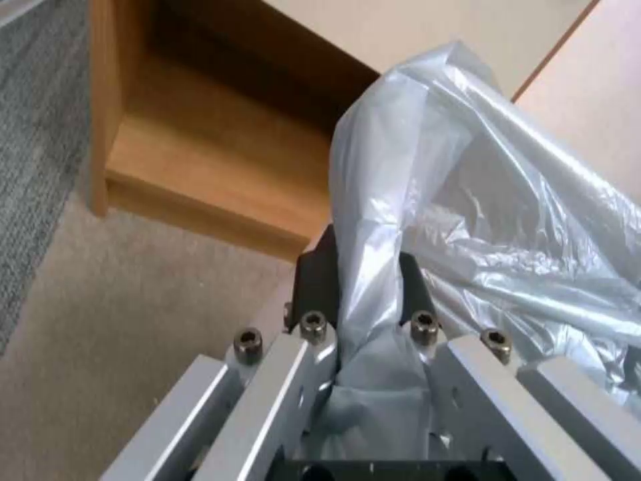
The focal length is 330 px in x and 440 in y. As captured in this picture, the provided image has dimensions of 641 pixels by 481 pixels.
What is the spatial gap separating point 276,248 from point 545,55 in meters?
0.366

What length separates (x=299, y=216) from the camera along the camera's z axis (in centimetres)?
48.2

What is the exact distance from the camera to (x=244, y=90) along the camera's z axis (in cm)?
54.3

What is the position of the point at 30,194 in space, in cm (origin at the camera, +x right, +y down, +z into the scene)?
(-34.5, -4.1, 37.9)

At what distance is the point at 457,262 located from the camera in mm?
160

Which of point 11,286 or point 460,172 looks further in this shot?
point 11,286

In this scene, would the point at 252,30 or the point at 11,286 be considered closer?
the point at 11,286

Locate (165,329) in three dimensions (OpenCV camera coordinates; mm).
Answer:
(-187, 80, 387)

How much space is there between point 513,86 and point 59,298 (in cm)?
50.7

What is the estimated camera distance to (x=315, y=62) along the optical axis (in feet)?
2.036

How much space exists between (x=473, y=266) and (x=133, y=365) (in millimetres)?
354

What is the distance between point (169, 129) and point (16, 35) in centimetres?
26.2

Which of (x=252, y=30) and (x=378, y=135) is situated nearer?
(x=378, y=135)

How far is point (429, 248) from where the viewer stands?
0.158 m

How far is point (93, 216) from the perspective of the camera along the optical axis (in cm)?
40.1

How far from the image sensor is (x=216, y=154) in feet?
1.481

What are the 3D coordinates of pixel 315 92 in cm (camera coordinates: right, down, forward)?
(-1.3, -22.0, 64.7)

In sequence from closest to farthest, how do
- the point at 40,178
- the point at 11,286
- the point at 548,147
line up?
1. the point at 548,147
2. the point at 11,286
3. the point at 40,178

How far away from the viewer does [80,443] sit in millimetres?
306

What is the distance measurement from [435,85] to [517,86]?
0.280 meters

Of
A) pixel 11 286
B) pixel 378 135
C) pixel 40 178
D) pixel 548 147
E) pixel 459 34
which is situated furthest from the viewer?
pixel 40 178

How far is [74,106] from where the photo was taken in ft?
1.495

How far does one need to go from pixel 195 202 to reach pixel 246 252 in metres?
0.101
